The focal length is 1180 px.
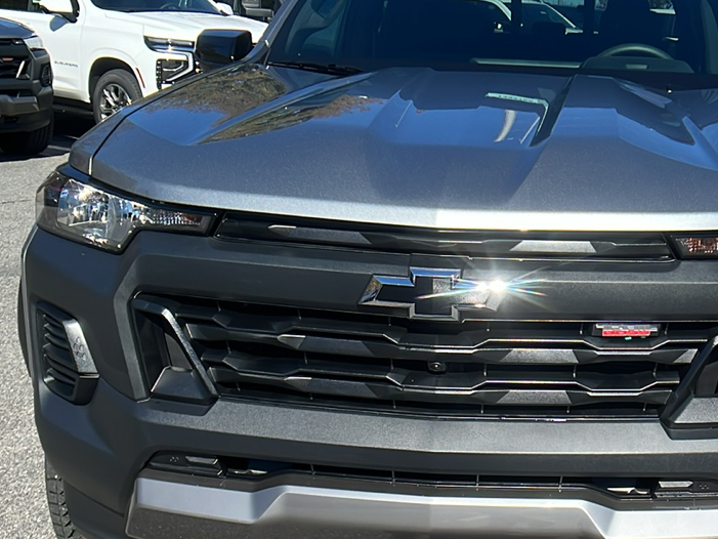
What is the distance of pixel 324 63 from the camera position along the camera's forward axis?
383cm

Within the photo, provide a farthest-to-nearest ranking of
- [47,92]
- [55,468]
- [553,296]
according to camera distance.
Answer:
[47,92]
[55,468]
[553,296]

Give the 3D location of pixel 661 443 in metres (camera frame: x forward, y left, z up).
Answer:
(2.28, -0.60, -0.35)

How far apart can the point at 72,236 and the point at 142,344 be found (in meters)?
0.36

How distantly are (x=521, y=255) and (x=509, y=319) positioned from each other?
13cm

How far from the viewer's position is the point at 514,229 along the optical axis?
7.61 feet

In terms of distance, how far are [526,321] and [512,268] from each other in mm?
108

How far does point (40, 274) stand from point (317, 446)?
80 centimetres

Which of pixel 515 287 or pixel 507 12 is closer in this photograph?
pixel 515 287

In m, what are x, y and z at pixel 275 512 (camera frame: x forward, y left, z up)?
(2.41, 0.17, -0.49)

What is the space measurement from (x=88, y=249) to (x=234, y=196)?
386 millimetres

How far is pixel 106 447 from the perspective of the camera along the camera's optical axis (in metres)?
2.59

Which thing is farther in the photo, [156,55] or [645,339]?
[156,55]

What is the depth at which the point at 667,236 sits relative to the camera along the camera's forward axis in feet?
7.65

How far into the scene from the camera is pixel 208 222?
2517 mm

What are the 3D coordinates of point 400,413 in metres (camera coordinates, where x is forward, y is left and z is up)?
(2.40, -0.09, -0.29)

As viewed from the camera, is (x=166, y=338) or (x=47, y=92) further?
(x=47, y=92)

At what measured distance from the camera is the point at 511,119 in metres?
2.81

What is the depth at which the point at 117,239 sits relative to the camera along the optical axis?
8.59ft

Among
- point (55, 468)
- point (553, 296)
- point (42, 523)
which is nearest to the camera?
point (553, 296)

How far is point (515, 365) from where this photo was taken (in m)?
2.35

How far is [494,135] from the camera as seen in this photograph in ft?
8.71

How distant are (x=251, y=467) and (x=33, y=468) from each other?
6.37 feet
